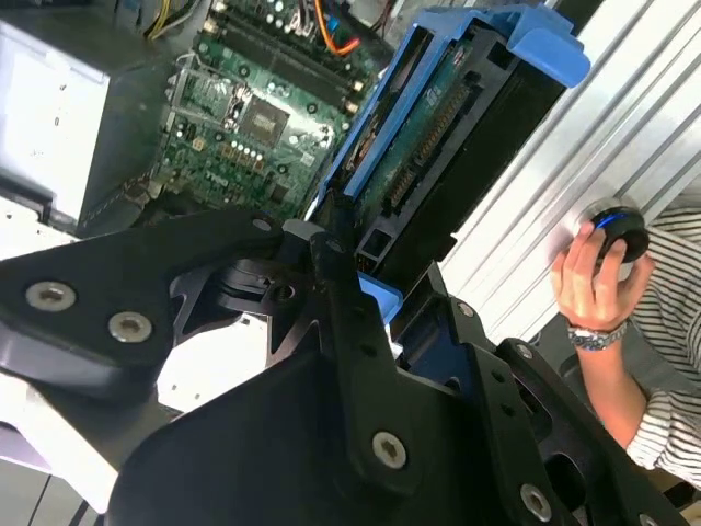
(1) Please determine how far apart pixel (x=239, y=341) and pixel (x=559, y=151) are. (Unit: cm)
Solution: approx. 49.1 centimeters
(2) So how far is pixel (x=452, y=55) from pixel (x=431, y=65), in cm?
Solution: approx. 1.1 centimeters
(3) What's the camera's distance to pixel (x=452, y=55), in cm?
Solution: approx. 12.0 centimeters
